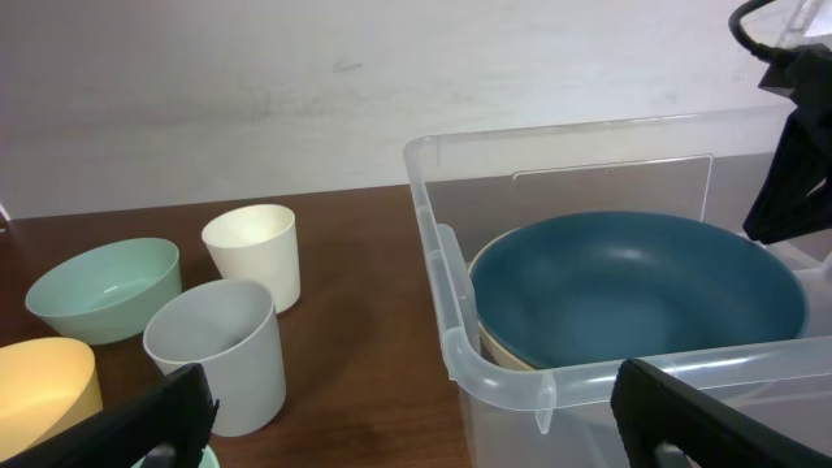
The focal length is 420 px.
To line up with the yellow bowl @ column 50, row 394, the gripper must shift left.
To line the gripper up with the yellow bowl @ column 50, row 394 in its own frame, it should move 27.0 centimetres to the left and 16.8 centimetres down.
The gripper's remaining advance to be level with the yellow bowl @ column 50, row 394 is 15.2 centimetres.
